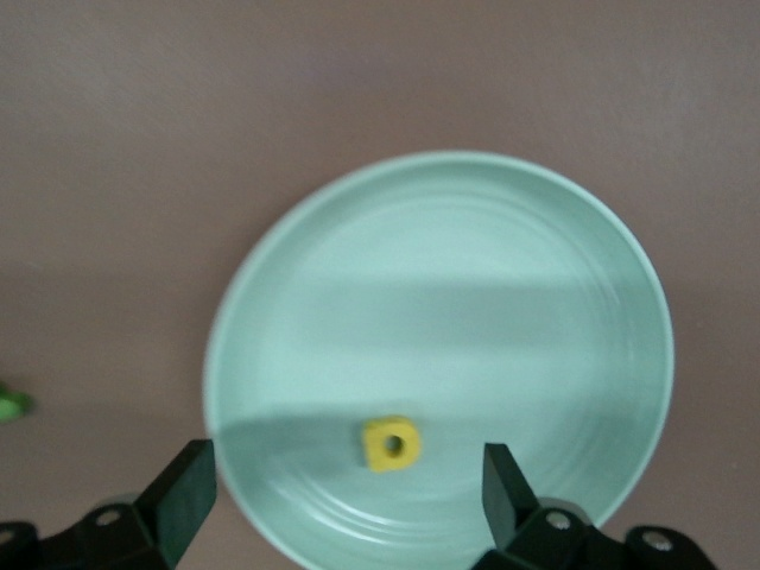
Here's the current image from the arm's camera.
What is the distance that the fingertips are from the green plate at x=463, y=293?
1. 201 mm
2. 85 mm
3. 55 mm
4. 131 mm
2. 85 mm
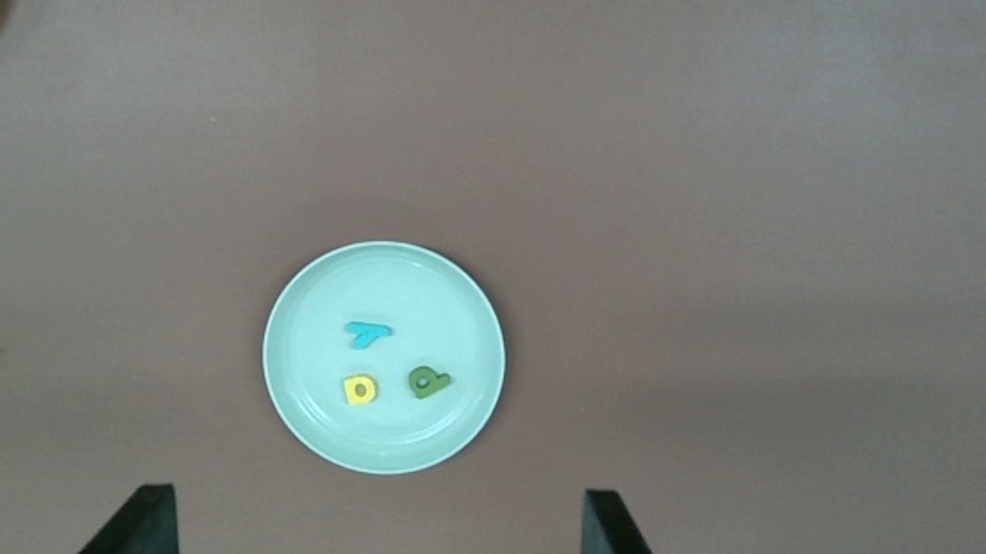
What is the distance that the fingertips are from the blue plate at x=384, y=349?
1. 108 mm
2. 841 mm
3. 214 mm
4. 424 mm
4. 424 mm
